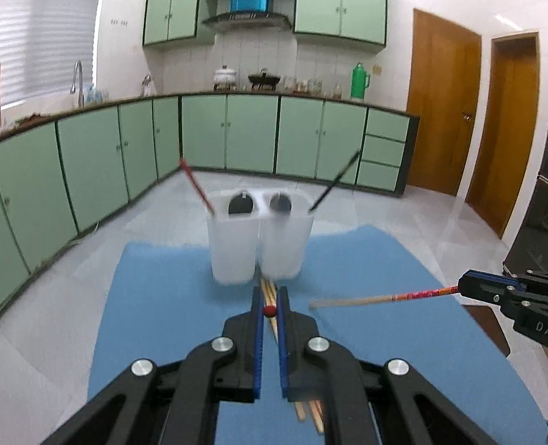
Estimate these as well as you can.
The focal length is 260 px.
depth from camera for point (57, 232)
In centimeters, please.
104.1 cm
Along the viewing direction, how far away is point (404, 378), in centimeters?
5.7 cm
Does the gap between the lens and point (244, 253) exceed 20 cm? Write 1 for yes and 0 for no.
1
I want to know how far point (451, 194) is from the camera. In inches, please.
99.2 in
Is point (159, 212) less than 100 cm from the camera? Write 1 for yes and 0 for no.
0
